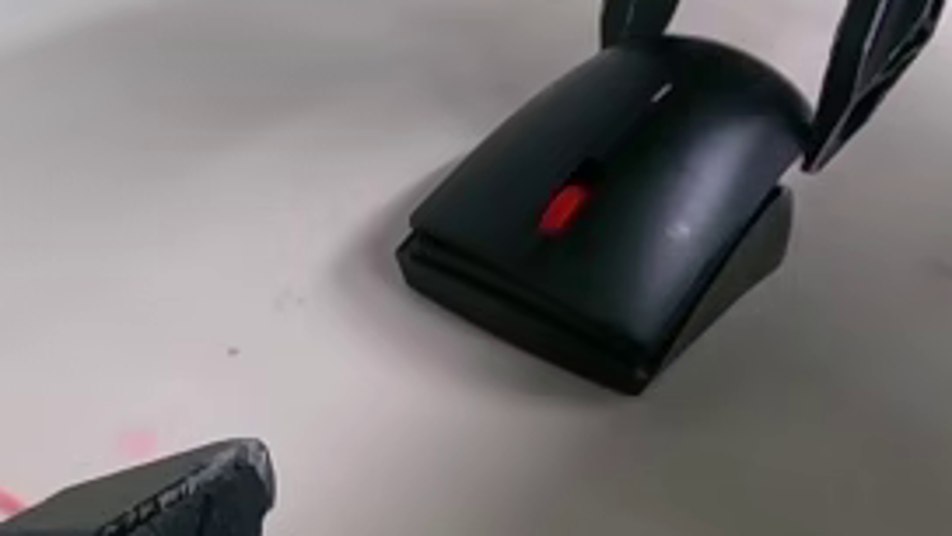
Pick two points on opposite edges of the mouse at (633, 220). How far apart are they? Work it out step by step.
Actual size ≈ 6.2 cm
Edges: (527, 101), (718, 316)
Size in pixels = √((718 - 527)² + (316 - 101)²) = 288 px
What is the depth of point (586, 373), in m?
0.26
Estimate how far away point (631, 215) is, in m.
0.27
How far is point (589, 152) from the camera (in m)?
0.28
